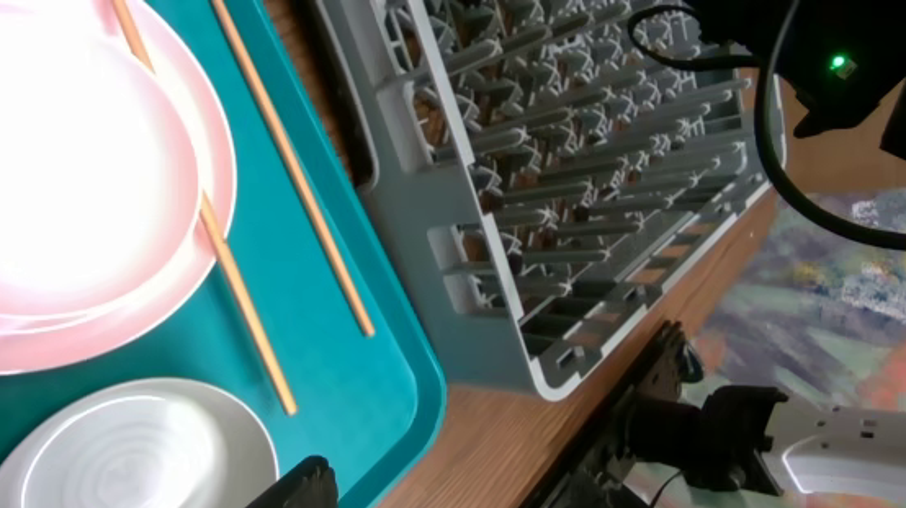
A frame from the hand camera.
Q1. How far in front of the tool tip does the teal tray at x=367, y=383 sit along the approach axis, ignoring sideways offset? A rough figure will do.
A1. Around 23 centimeters.

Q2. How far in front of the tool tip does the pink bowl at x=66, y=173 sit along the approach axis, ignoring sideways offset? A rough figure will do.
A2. Around 17 centimeters.

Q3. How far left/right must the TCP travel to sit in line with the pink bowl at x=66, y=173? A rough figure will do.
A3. Left by 18 centimeters.

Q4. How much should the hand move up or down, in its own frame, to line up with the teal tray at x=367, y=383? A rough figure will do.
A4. Down by 14 centimeters.

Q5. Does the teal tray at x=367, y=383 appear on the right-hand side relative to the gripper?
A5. No.

